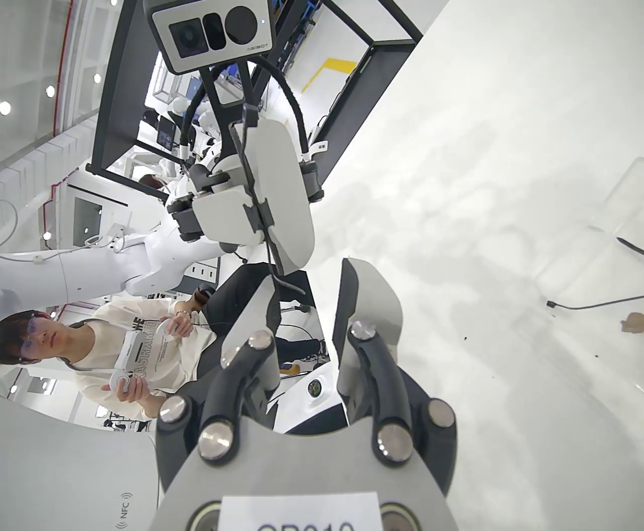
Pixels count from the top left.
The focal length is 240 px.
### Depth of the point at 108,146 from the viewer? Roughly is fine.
Roughly 59 centimetres.

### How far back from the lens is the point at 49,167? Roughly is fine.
Roughly 262 centimetres.

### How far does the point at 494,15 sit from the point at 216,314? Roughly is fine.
Roughly 104 centimetres.

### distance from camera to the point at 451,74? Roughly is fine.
Roughly 27 centimetres.

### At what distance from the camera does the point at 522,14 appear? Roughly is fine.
Roughly 21 centimetres.

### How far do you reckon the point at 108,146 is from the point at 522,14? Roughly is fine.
Roughly 82 centimetres.

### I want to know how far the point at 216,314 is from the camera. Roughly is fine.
Roughly 94 centimetres.

